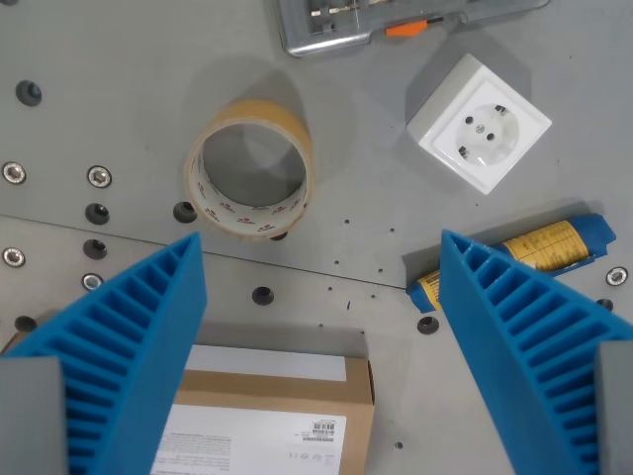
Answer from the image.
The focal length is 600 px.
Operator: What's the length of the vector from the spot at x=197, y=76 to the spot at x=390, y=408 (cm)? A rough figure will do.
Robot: 33 centimetres
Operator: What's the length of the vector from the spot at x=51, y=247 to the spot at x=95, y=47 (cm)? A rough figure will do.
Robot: 16 centimetres
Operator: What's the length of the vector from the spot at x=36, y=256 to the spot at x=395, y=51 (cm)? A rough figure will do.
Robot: 31 centimetres
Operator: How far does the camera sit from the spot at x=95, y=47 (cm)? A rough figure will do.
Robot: 40 centimetres
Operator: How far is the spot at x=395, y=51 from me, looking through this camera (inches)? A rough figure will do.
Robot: 16 inches
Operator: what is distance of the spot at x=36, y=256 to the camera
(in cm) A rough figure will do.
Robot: 47 centimetres
